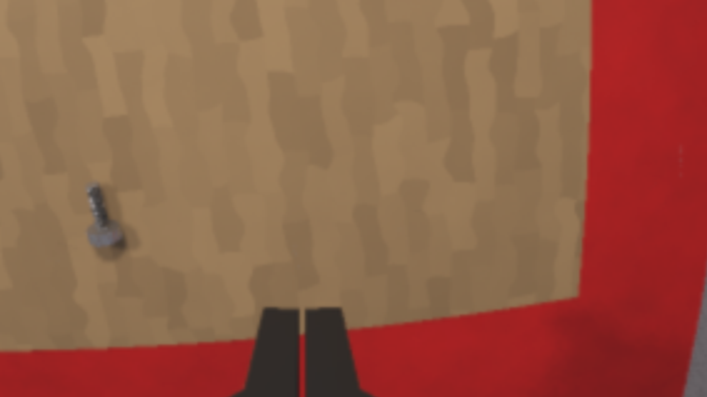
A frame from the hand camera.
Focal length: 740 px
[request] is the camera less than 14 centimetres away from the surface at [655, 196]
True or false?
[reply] false
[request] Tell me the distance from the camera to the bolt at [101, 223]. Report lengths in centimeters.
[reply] about 29.0 centimetres
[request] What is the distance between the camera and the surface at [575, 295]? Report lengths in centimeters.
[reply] about 33.9 centimetres
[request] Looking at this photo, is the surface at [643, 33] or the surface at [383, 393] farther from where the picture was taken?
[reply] the surface at [383, 393]
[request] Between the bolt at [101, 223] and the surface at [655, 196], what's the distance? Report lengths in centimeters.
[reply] about 24.4 centimetres
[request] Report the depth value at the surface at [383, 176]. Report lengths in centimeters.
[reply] about 30.2 centimetres
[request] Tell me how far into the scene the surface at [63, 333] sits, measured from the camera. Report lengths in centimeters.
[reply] about 32.4 centimetres
